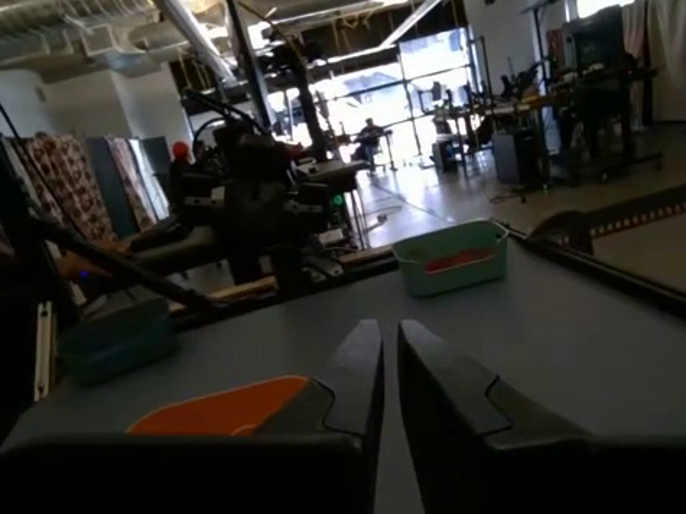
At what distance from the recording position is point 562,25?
4.339 meters

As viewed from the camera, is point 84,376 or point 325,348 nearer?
point 325,348

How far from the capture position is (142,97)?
4.704 metres

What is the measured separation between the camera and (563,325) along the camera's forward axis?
19.01 inches

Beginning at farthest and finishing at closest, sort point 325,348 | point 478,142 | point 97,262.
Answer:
point 478,142, point 97,262, point 325,348

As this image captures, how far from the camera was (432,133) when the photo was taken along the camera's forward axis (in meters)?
5.133

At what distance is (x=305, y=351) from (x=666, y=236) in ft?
9.557

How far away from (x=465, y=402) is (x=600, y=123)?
16.458ft

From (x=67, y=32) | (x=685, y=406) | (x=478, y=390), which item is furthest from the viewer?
(x=67, y=32)

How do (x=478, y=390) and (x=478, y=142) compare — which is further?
(x=478, y=142)

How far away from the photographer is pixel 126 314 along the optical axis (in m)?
0.718

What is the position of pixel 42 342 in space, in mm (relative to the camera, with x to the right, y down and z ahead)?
(-438, 125, 679)

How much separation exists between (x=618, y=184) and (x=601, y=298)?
3.884m

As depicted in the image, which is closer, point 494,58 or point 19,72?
point 19,72

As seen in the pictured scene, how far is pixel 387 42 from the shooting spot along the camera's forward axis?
480.8cm

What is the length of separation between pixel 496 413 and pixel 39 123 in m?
5.362

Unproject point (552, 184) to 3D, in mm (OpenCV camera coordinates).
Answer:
(1921, -667, 4252)

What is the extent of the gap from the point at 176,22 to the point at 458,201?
9.551ft

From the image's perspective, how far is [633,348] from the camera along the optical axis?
0.416 m

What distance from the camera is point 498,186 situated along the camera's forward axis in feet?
14.969

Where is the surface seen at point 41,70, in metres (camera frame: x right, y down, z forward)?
(-2.850, -1.764, 4.411)

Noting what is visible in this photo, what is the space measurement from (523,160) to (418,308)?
4137 mm

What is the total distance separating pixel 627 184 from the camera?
12.270 ft
